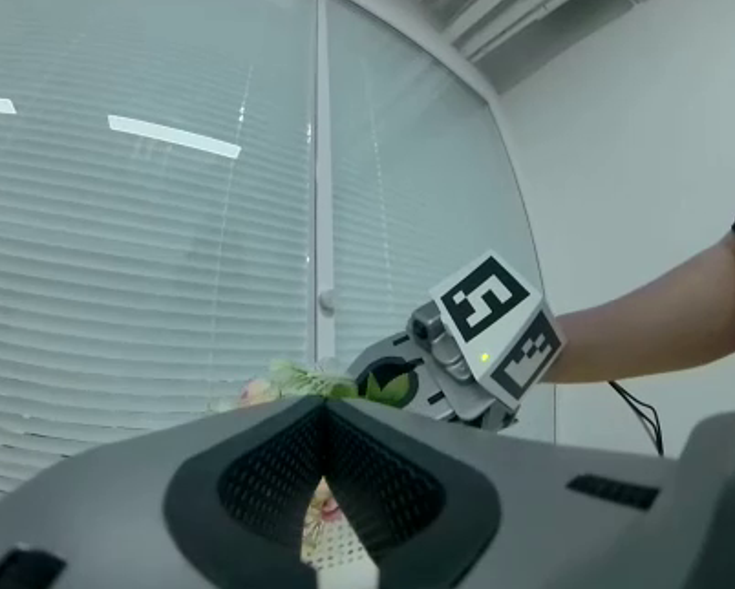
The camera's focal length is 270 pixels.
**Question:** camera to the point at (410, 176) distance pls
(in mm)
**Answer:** The point at (410, 176) lies at roughly 698 millimeters from the camera.

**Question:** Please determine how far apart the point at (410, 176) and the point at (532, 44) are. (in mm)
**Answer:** distance from the point at (410, 176) to the point at (532, 44) is roughly 2063 millimeters

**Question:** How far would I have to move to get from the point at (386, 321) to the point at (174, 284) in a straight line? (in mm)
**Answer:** A string stretched from the point at (386, 321) to the point at (174, 284) would measure 384 millimeters.

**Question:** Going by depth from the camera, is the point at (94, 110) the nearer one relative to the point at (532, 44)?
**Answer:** Yes

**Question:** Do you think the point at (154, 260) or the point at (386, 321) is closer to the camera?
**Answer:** Comparing the point at (154, 260) and the point at (386, 321), the smaller distance from the camera belongs to the point at (154, 260).

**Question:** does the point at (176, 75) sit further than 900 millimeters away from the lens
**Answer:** No

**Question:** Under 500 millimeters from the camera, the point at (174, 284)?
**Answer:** Yes

